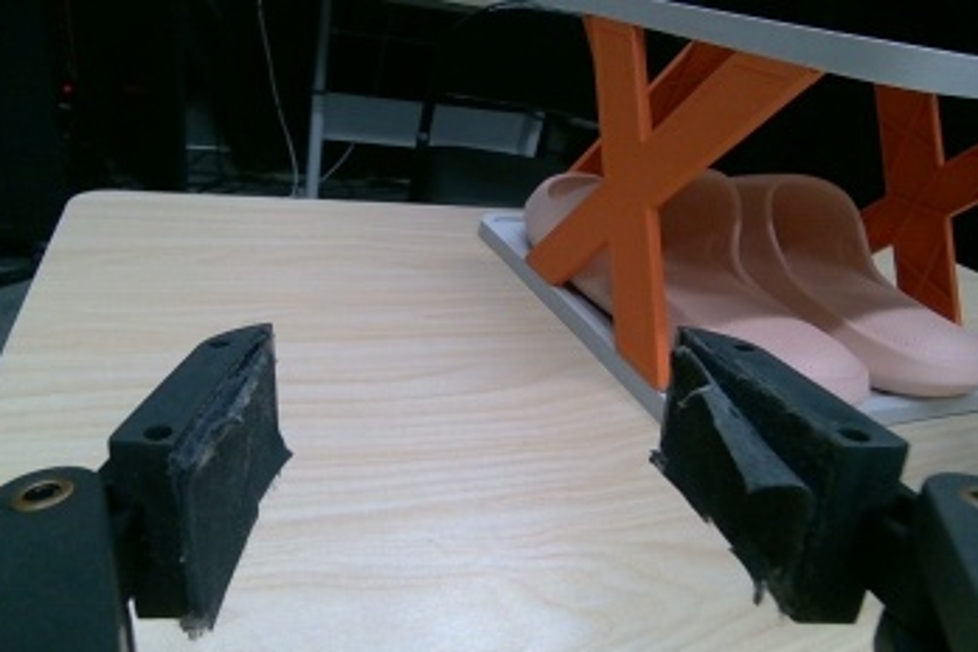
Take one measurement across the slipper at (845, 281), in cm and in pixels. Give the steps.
Actual size ≈ 16.4 cm
Opposite edges: (742, 178), (957, 393)
Apparent size = √((957 − 742)² + (393 − 178)²) = 304 px
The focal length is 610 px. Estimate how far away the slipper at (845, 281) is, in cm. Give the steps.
Distance = focal length × actual size / apparent size = 610 × 16.4 / 304 = 32.9 cm
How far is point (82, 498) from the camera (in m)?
0.064
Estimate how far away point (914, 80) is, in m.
0.201
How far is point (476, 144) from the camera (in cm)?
201.0
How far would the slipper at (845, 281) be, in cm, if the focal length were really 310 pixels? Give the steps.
Distance = focal length × actual size / apparent size = 310 × 16.4 / 304 = 16.7 cm
